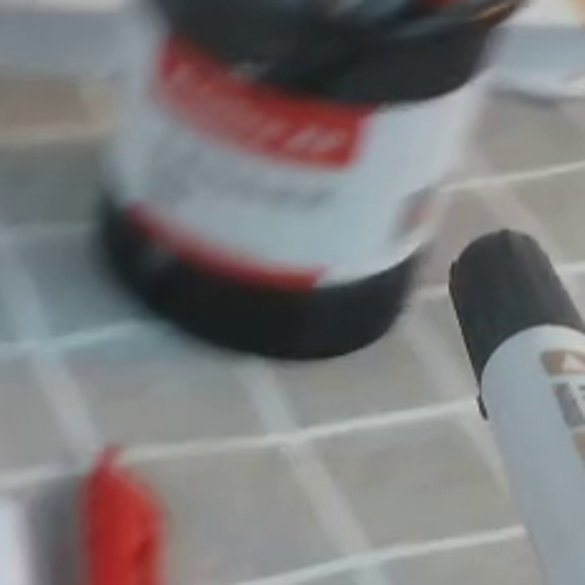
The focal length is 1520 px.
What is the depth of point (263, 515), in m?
0.33
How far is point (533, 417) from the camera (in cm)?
16.0
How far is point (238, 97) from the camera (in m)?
0.31
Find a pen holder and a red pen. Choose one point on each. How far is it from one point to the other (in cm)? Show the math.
Pen holder: at (291, 139), depth ≈ 31.7 cm
Red pen: at (122, 513), depth ≈ 31.4 cm
Difference across the image ≈ 8.5 cm
Depth difference = 31.7 − 31.4 = 0.3 cm
Distance = √(difference across the image² + depth difference²) = √(8.5² + 0.3²) = 8.5 cm
